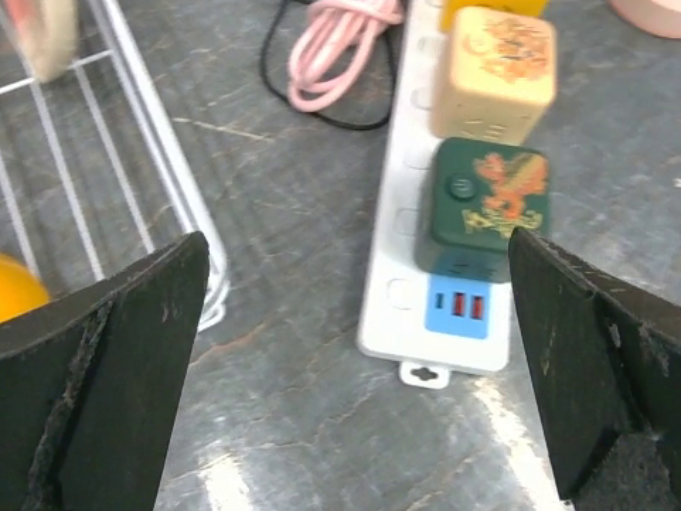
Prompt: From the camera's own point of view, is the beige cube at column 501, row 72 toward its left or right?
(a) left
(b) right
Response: b

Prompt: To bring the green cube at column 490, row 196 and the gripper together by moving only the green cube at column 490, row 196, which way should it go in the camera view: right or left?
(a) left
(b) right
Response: a

